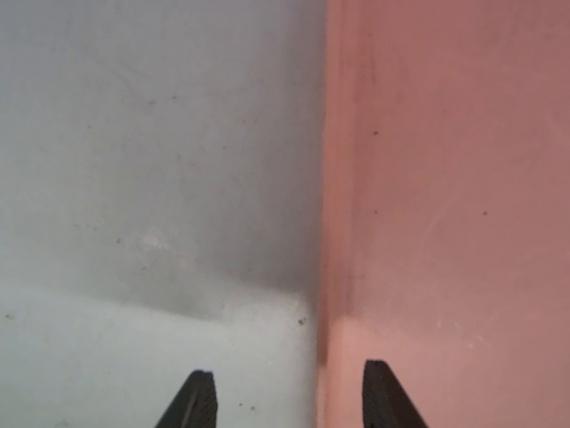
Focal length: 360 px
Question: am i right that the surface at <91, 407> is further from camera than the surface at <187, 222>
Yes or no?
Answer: yes

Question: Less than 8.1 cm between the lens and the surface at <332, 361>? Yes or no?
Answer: no

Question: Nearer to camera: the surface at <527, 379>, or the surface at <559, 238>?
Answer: the surface at <559, 238>

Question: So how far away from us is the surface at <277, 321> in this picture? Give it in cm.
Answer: 11.5 cm

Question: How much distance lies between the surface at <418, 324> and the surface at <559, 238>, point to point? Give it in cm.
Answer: 4.6 cm

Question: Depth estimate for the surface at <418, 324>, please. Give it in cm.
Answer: 11.9 cm

